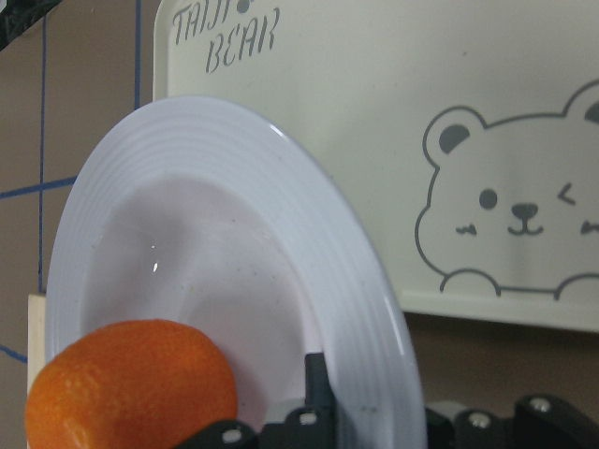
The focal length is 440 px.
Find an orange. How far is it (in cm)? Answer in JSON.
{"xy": [140, 383], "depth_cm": 15.5}
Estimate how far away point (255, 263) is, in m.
0.179
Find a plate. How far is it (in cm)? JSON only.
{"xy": [202, 222], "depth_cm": 18.5}
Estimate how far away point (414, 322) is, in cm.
25.3
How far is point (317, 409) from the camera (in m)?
0.117
